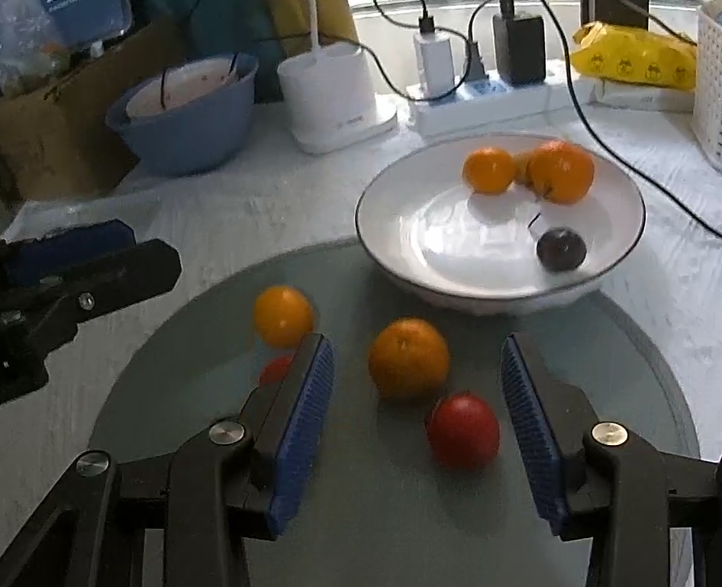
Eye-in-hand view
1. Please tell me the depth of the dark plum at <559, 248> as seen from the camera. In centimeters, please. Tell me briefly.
It's about 23.1 centimeters away.
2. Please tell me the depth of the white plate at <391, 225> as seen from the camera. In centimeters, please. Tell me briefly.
It's about 29.9 centimeters away.
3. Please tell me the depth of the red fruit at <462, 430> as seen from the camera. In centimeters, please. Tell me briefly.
It's about 18.1 centimeters away.
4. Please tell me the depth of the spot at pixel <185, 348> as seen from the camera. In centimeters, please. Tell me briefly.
It's about 27.9 centimeters away.
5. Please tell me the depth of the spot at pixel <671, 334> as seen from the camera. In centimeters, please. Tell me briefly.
It's about 20.8 centimeters away.
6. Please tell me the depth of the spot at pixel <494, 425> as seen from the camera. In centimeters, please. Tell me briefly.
It's about 18.3 centimeters away.
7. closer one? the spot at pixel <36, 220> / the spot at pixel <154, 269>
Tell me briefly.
Pretty sure it's the spot at pixel <154, 269>.
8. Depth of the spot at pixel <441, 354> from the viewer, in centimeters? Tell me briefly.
Estimated at 21.1 centimeters.
